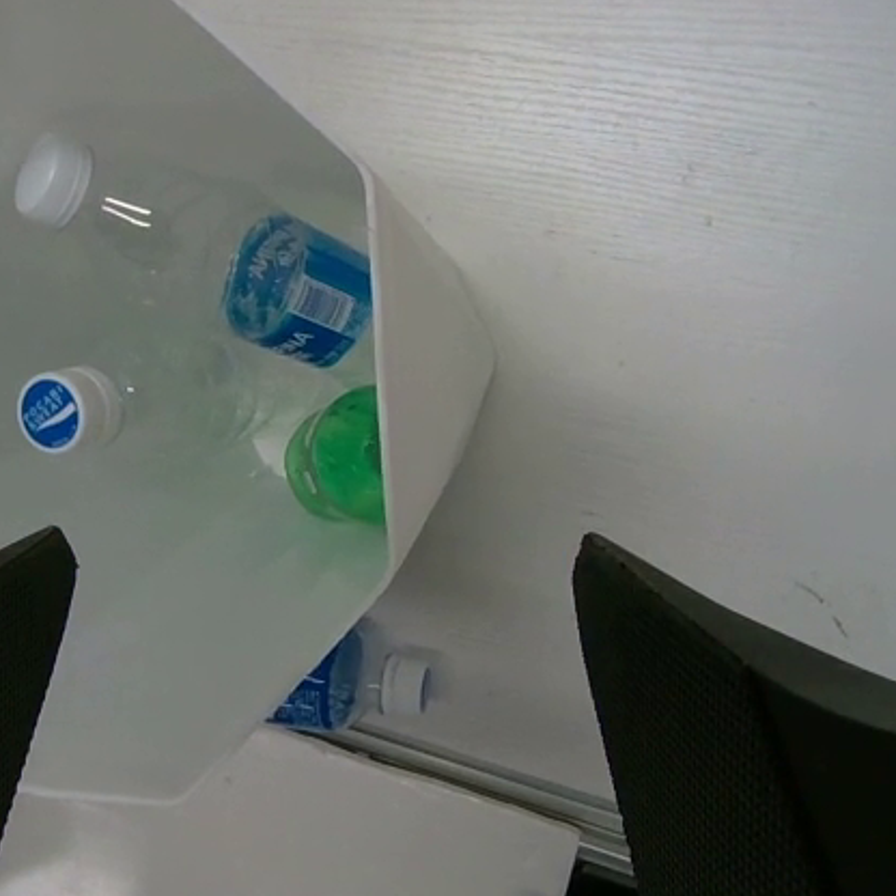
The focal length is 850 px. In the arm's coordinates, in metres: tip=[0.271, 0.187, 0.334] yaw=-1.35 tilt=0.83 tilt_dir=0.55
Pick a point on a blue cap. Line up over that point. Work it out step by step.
Blue cap: pixel (59, 410)
Spot straight below the gripper: (542, 420)
Offset right in the picture ≈ -0.142 m
Offset up in the picture ≈ 0.013 m
Picture right, in the arm's axes = (cos(yaw), sin(yaw)) = (cos(-1.35), sin(-1.35)) = (0.219, -0.976)
Picture up, in the arm's axes = (-sin(yaw), cos(yaw)) = (0.976, 0.219)
Move = offset right × picture right + offset up × picture up = -0.142 × (0.219, -0.976) + 0.013 × (0.976, 0.219) = (-0.018, 0.141) m
Target = tip + move = (0.271, 0.187) + (-0.018, 0.141) = (0.253, 0.328) m
Distance to move = √((-0.018)² + 0.141²) = 0.142 m
Lined up before moving (within 0.02 m)? 0.142 ≥ 0.02, so no
